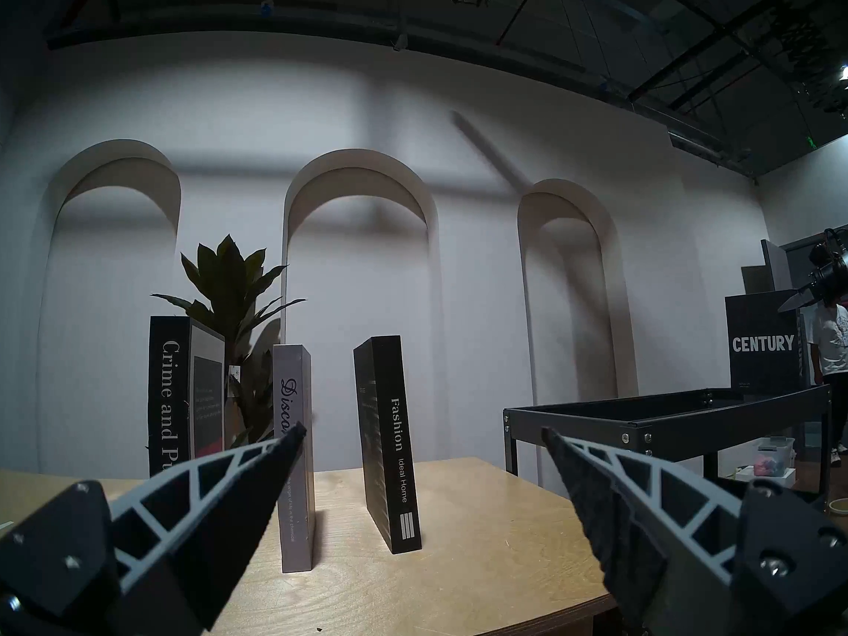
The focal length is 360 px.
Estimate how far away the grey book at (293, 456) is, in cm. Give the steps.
Real size ≈ 23.8 cm
Edges: (290, 345), (297, 571)
Size in pixels = √((297 − 290)² + (571 − 345)²) = 226 px
Distance = focal length × real size / size in pixels = 360 × 23.8 / 226 = 37.9 cm
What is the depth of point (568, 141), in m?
2.306
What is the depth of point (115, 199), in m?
1.610
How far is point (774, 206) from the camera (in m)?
3.226
